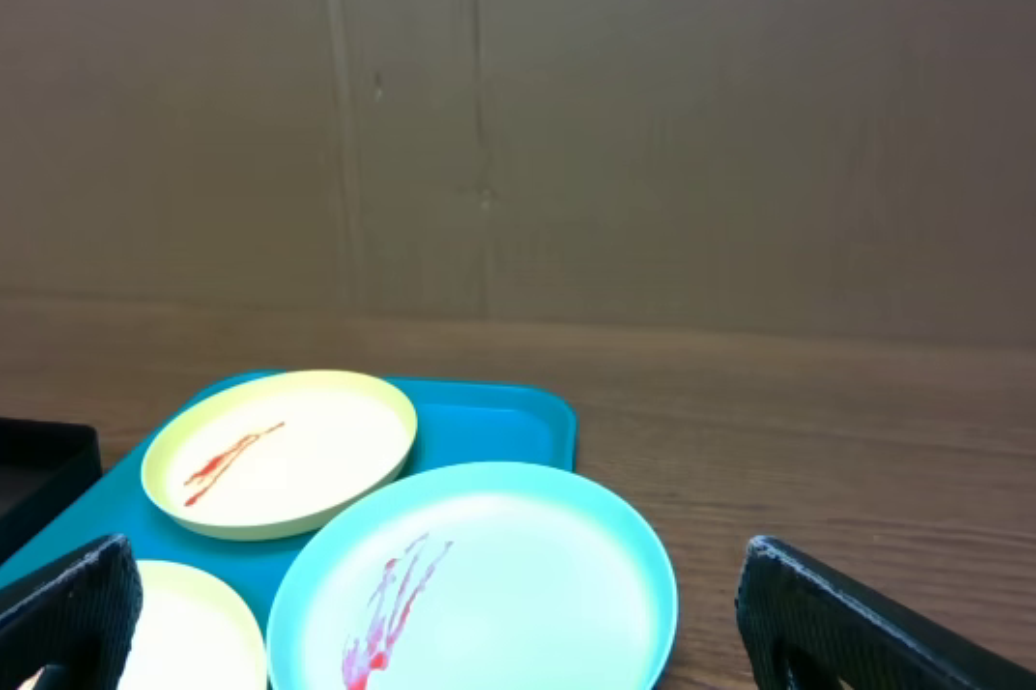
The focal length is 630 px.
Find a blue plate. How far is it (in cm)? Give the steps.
Location: (486, 582)
Endpoints: (287, 575), (673, 575)
Size in pixels = 673 - 287 = 386 px
True size: about 18.9 cm
Depth = focal length * true size / size in pixels = 630 * 18.9 / 386 = 30.8 cm
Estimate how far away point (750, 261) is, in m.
0.561
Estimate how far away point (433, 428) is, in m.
0.468
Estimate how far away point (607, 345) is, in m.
0.581
